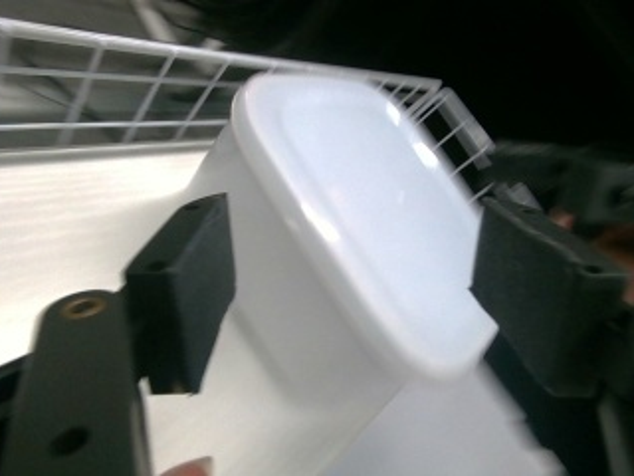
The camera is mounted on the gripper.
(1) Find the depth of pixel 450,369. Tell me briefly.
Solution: I'd estimate 288 mm.
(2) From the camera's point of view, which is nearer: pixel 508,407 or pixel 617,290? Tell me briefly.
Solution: Closer: pixel 617,290
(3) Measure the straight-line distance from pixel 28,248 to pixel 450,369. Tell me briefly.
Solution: ~323 mm
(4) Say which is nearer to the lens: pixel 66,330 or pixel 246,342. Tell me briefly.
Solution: The closer one is pixel 66,330.
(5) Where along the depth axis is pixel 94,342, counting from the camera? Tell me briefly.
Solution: 67 mm, roughly.
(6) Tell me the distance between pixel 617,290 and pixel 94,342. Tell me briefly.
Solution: 85 mm or so.
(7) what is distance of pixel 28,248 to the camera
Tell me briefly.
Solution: It's 328 mm away.
